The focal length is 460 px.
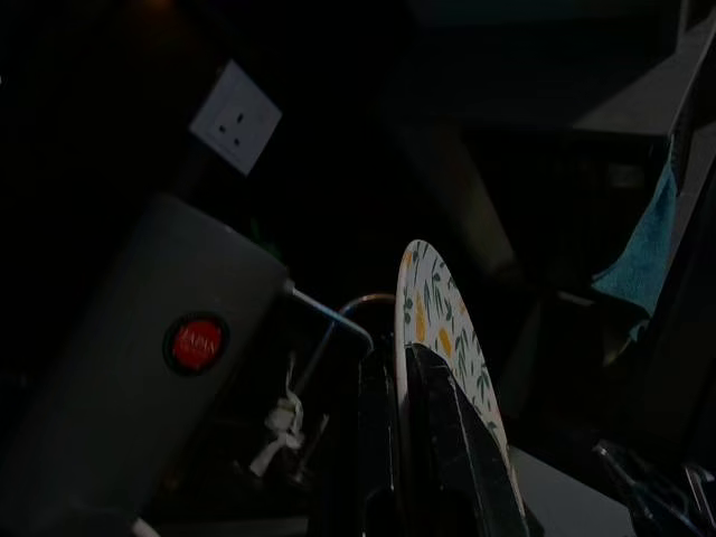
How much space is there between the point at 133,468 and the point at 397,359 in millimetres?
304

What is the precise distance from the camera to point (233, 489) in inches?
19.56

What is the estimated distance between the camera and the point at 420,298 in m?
0.156

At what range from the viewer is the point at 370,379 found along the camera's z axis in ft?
0.287

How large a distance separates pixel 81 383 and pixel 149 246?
100 millimetres

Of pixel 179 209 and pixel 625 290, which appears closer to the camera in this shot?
pixel 179 209

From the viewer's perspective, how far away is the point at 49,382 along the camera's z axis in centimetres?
30.3

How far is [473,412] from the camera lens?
8.0cm

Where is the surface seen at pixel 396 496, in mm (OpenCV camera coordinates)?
(5, 34, 67)

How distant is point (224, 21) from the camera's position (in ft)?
1.466

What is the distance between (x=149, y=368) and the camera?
0.305 m

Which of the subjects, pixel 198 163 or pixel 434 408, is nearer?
pixel 434 408

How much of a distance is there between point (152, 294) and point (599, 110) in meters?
0.532

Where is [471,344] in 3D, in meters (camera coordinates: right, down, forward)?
(0.051, 0.036, 0.214)

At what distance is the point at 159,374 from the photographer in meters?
0.308

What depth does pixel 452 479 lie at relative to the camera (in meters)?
0.065

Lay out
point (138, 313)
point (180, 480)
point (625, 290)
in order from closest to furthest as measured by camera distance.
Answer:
point (138, 313) → point (180, 480) → point (625, 290)

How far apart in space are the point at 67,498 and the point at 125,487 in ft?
0.113

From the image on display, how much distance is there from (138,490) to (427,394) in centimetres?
33.1

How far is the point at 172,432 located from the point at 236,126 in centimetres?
31.2

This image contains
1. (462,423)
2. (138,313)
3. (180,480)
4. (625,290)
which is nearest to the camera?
(462,423)

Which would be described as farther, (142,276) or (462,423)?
(142,276)

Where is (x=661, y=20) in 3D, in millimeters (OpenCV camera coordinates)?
(328, -272, 494)
